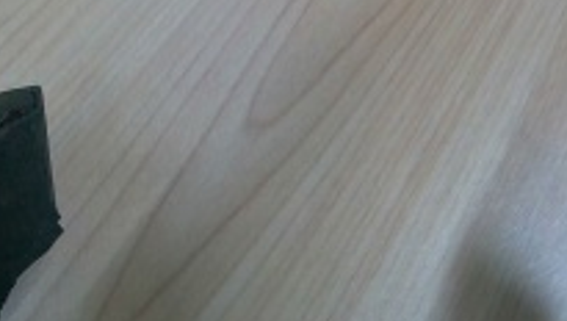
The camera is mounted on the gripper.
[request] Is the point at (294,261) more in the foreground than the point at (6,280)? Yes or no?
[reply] no
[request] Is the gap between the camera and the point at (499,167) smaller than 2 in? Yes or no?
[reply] no
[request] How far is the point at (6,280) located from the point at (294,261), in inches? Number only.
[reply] 2
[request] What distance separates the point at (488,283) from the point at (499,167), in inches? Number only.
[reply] 1
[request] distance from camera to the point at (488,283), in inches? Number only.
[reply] 4
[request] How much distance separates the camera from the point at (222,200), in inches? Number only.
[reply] 5
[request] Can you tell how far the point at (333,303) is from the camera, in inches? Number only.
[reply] 4
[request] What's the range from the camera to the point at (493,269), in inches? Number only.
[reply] 4
